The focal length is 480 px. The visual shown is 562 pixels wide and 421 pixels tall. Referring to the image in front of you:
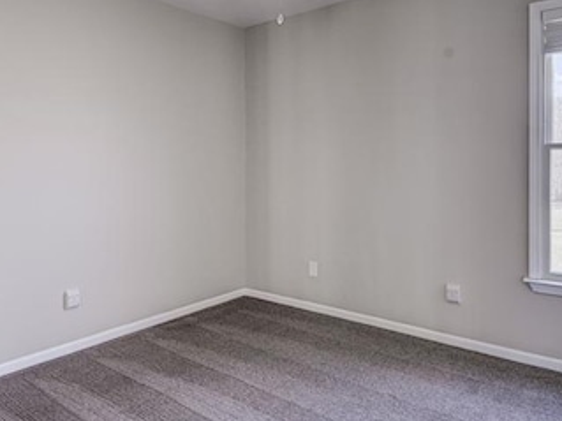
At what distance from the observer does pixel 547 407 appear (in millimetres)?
2608

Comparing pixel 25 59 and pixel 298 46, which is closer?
pixel 25 59

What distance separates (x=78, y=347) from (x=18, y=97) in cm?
168

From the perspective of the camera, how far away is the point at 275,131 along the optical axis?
167 inches

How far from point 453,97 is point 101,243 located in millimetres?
2641

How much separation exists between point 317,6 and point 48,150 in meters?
2.35

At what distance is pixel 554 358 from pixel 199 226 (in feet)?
8.82

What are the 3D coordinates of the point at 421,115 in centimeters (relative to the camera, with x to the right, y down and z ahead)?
(99, -69, 342)

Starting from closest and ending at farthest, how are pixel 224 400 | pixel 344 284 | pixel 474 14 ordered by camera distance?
pixel 224 400 → pixel 474 14 → pixel 344 284

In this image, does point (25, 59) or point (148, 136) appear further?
point (148, 136)

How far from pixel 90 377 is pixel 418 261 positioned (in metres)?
2.30

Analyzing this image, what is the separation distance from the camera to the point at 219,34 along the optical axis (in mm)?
4158

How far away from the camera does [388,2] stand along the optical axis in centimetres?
348

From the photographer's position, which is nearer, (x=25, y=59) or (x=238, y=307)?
(x=25, y=59)

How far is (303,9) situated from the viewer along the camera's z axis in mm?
3894

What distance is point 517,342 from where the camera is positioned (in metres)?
3.18

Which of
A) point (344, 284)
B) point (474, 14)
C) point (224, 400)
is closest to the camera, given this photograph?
point (224, 400)

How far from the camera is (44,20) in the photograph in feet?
9.61

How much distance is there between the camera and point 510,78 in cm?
304

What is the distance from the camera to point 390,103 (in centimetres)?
356

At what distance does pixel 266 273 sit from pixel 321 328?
2.94 ft

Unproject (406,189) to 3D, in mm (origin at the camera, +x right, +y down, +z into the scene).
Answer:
(902, -167, 3551)

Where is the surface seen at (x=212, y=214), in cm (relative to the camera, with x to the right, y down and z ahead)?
(-62, 2, 424)
